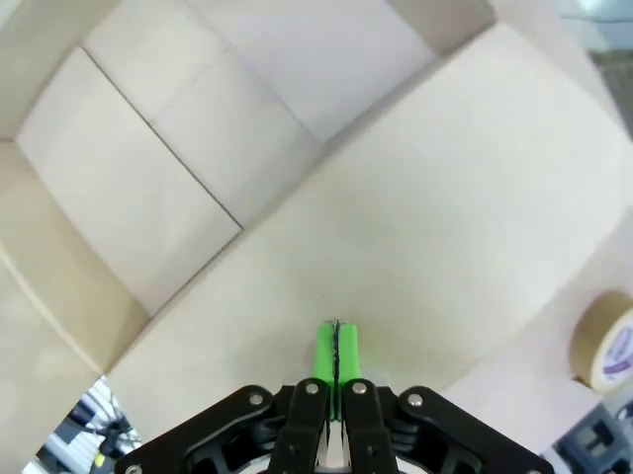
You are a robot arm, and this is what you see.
Operator: Say which is nearer to the lens: point (321, 51) or point (346, 191).
A: point (346, 191)
B: point (321, 51)
Robot: A: point (346, 191)
Operator: Distance of the tape roll at (609, 350) relative to point (572, 135)?
A: 548 millimetres
B: 278 millimetres
Robot: B: 278 millimetres
Operator: Of the tape roll at (609, 350) and point (255, 423), which has the smaller depth?
A: the tape roll at (609, 350)
B: point (255, 423)
Robot: B: point (255, 423)
Operator: In terms of depth, which comes first from the camera: point (572, 135) or point (74, 443)?
A: point (74, 443)
B: point (572, 135)
Robot: B: point (572, 135)
Operator: i need the depth for point (108, 383)
A: 202 millimetres
B: 131 millimetres
Robot: A: 202 millimetres
Operator: How far back from the lens is point (431, 343)?
A: 368 millimetres
B: 179 millimetres
Robot: B: 179 millimetres
